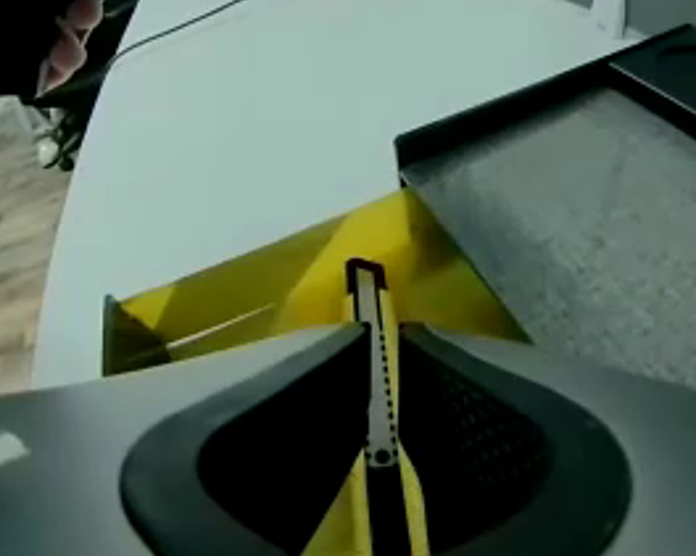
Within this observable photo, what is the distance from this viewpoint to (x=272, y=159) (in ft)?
0.978

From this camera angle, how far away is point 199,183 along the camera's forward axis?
29.7 centimetres

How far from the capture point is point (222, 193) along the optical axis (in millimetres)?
285

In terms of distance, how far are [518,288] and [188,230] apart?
0.714ft

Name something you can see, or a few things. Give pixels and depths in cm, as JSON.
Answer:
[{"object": "yellow box", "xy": [241, 293], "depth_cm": 21.0}]

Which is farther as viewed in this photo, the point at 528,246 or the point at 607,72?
the point at 607,72

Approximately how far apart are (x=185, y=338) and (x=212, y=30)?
479 mm

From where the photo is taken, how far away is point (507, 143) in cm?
18.2

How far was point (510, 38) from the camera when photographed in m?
0.348

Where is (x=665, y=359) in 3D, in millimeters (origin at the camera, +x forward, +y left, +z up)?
(117, -104, -35)

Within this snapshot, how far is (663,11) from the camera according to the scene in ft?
0.837

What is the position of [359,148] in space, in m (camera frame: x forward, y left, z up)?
(0.289, -0.008, 0.096)

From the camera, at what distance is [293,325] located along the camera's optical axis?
21.8 cm

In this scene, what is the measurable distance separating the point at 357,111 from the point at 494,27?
218 mm

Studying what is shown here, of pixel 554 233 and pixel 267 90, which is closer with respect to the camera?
pixel 554 233

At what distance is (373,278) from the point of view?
0.692 feet

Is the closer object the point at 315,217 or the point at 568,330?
the point at 568,330

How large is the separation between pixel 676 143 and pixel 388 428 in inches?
7.68
